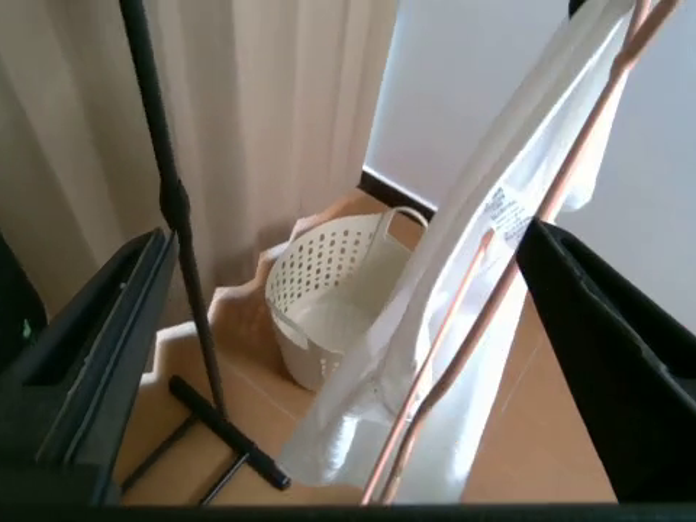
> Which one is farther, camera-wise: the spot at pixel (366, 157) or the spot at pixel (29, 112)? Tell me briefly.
Probably the spot at pixel (366, 157).
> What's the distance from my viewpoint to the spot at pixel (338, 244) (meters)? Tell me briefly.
The spot at pixel (338, 244) sits about 1.27 m away.
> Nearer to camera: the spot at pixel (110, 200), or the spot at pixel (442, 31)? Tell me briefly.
The spot at pixel (110, 200) is closest.
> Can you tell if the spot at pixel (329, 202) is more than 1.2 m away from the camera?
yes
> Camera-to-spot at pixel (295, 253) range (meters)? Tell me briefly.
Estimated at 1.22 m.
